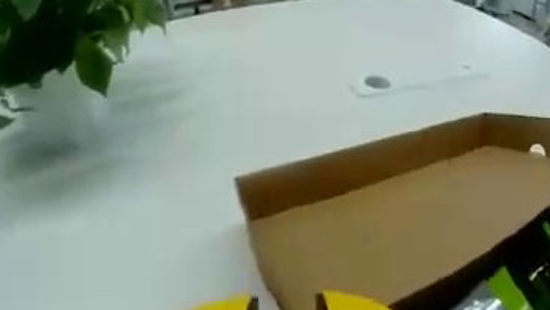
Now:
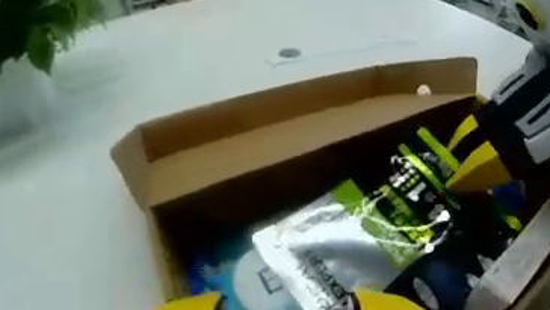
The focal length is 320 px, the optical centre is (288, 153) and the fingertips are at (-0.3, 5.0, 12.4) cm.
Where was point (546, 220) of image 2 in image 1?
out of view
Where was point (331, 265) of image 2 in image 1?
out of view
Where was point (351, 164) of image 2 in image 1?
[500, 252]
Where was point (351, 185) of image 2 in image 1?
[505, 274]
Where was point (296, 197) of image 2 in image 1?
[451, 288]
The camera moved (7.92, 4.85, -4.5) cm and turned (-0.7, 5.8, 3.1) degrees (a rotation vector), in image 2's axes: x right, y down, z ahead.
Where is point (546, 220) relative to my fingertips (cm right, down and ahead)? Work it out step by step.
Match in image 1: out of view, so can't triangulate
Depth by eye ≈ 17.7 cm
Right of the camera ≈ 19.2 cm
Down from the camera ≈ 5.0 cm
Offset = (right, down, depth) - fingertips = (19.2, 5.0, 17.7) - (-0.3, 5.0, 12.4) = (19.5, 0.0, 5.3) cm
If I closed now, would that point be between the fingertips? no
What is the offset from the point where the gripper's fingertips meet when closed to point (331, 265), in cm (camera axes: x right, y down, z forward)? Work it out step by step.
Match in image 1: out of view, so can't triangulate
Depth by eye ≈ 18.9 cm
Right of the camera ≈ 2.7 cm
Down from the camera ≈ 7.0 cm
Offset = (right, down, depth) - fingertips = (2.7, 7.0, 18.9) - (-0.3, 5.0, 12.4) = (3.0, 2.0, 6.5) cm
If I closed now, would that point be between the fingertips? no
